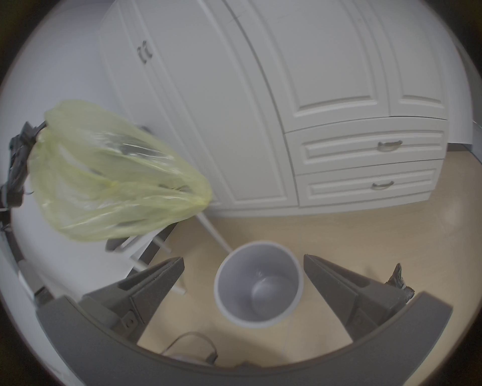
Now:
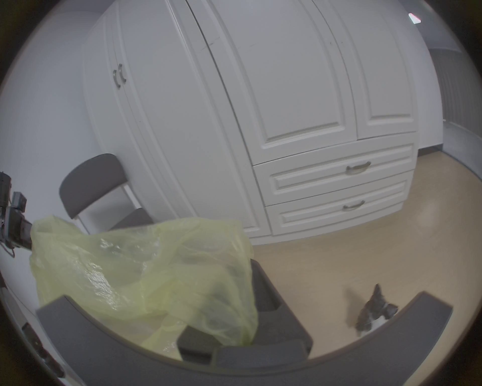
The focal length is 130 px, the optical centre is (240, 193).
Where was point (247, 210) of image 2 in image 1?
[276, 178]
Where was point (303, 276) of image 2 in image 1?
[325, 249]
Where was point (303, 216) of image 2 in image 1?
[331, 189]
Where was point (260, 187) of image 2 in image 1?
[290, 155]
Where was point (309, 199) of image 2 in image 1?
[338, 172]
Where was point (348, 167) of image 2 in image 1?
[379, 143]
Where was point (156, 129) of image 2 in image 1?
[188, 99]
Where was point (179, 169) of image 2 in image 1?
[210, 137]
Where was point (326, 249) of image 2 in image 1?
[350, 227]
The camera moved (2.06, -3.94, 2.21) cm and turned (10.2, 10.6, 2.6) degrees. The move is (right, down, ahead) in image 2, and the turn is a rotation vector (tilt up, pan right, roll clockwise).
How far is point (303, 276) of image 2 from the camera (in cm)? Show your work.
In image 1: (325, 249)
Lens distortion: too large to triangulate
Depth ≈ 46.1 cm
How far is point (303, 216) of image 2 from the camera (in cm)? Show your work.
In image 1: (331, 189)
Lens distortion: too large to triangulate
Depth ≈ 53.6 cm
